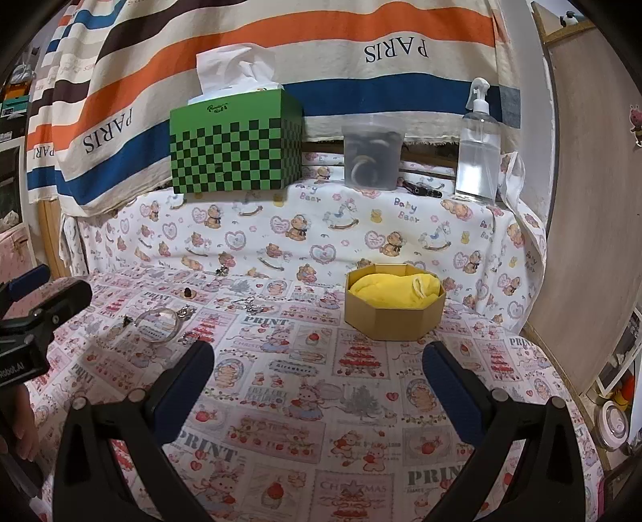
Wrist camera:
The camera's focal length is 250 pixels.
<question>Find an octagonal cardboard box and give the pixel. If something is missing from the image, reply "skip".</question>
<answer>(395,315)</answer>
